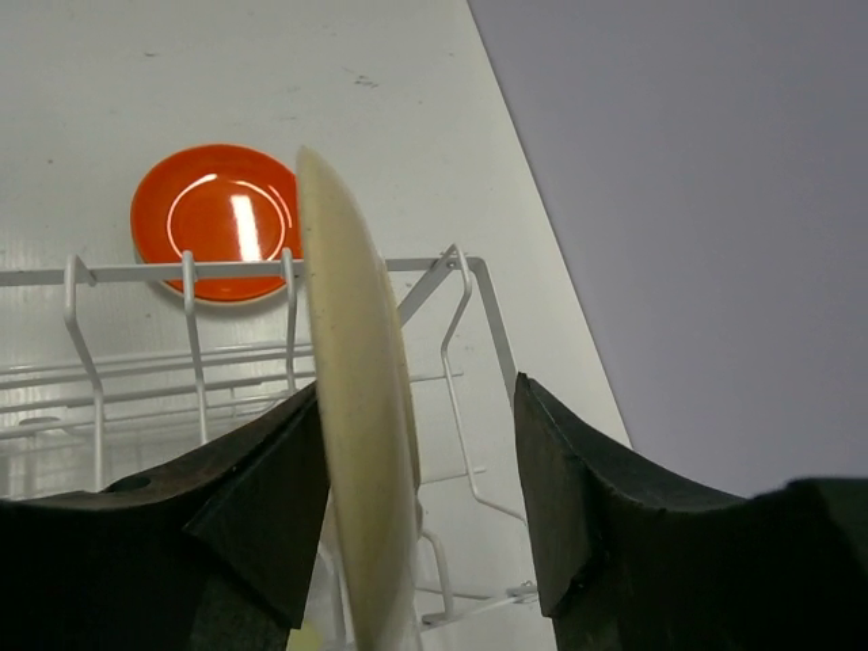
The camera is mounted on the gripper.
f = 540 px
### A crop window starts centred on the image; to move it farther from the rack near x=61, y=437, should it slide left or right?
Right.

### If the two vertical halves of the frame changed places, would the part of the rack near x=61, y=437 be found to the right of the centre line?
Yes.

